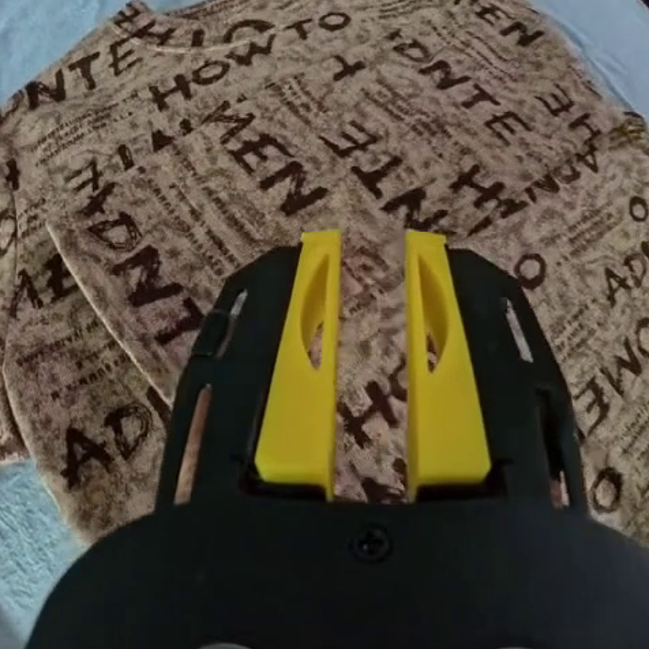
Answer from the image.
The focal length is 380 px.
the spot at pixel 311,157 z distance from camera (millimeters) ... 342
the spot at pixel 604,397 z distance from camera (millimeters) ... 326
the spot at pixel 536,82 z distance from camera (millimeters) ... 358
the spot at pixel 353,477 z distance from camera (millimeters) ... 308
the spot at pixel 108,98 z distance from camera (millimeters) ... 341
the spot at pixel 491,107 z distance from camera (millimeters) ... 357
